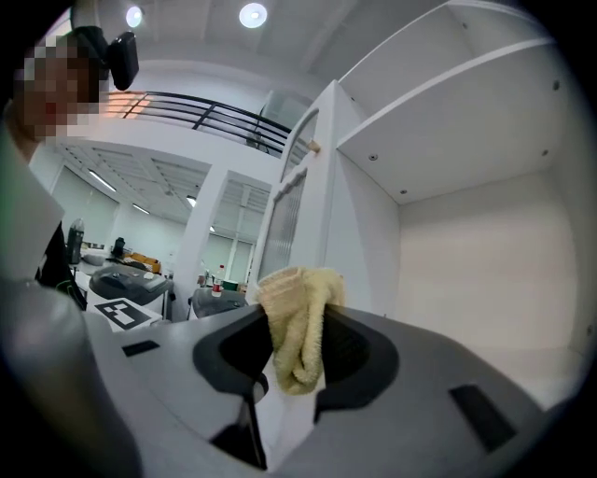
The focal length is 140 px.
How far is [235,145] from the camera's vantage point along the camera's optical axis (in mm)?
1594

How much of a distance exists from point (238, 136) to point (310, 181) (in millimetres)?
2605

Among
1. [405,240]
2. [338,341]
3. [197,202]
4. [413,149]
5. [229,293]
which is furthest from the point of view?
[197,202]

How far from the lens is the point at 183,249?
47.76 inches

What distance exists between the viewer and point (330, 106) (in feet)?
0.786

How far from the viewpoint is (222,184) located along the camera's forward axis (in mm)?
1527

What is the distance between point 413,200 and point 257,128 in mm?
2818

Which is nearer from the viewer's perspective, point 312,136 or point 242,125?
point 312,136

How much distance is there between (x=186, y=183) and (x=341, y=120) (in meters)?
3.347

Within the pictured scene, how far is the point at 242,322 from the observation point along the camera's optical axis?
0.062 meters

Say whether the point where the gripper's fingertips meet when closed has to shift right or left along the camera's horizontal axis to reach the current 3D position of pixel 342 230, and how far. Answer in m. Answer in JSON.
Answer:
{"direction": "right", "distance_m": 0.066}

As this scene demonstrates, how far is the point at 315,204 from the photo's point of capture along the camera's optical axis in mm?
188

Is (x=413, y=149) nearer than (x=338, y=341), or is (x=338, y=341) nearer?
(x=338, y=341)

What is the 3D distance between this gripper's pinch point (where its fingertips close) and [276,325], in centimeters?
3.3

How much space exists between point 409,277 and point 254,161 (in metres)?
1.992

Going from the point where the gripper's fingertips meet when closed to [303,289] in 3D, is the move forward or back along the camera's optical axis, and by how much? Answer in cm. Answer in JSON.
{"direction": "back", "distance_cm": 2.4}

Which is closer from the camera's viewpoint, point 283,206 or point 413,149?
point 413,149

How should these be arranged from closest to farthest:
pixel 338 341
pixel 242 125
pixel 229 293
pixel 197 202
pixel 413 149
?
pixel 338 341
pixel 413 149
pixel 229 293
pixel 197 202
pixel 242 125

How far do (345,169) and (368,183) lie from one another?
68mm

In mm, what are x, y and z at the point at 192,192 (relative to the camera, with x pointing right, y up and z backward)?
(-2469, 1016, -2734)

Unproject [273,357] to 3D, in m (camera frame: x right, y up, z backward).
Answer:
(-0.017, -0.082, -0.078)

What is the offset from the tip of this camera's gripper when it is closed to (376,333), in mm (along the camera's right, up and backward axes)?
(41, 11, 57)

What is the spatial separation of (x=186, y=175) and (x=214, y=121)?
43.23 inches

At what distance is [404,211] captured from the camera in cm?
30.6

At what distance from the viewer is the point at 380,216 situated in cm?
25.3

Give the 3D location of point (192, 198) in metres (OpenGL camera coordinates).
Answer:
(-2.175, 0.781, -2.425)

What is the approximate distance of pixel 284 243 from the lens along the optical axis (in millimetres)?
263
